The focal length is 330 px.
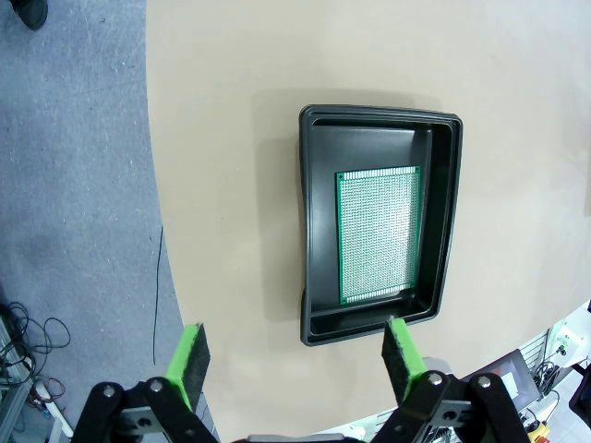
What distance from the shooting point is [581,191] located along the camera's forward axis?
0.378 meters

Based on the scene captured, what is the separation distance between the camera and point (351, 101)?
0.247 metres

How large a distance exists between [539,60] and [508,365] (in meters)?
0.674

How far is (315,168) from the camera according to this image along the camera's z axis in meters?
0.252

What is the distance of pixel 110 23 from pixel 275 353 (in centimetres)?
115.8

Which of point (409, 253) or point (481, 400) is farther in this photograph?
point (409, 253)

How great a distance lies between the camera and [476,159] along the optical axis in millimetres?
296

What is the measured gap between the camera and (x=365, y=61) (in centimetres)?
24.0

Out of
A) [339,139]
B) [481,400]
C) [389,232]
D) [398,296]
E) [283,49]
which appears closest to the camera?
[481,400]

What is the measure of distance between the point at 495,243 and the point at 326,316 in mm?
218

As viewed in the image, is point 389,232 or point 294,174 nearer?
point 294,174

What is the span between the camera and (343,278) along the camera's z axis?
0.288 metres

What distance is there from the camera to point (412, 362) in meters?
0.107

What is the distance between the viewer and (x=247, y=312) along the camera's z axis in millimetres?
274

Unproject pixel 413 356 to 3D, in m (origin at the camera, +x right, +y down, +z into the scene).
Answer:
(0.043, 0.048, 0.109)

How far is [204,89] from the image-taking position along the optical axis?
21.5cm

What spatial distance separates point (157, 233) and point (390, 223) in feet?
3.262

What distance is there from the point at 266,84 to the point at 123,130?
0.957 m

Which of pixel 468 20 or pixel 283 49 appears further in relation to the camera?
pixel 468 20

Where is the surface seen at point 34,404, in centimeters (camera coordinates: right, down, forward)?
(-129.8, 88.7, 109.1)

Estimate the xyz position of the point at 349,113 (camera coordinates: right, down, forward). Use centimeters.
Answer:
(3.6, -7.6, 21.5)

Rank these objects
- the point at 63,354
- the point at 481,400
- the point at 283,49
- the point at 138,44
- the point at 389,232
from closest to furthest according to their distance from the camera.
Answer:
the point at 481,400
the point at 283,49
the point at 389,232
the point at 138,44
the point at 63,354

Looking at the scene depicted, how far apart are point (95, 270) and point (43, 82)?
2.371 ft
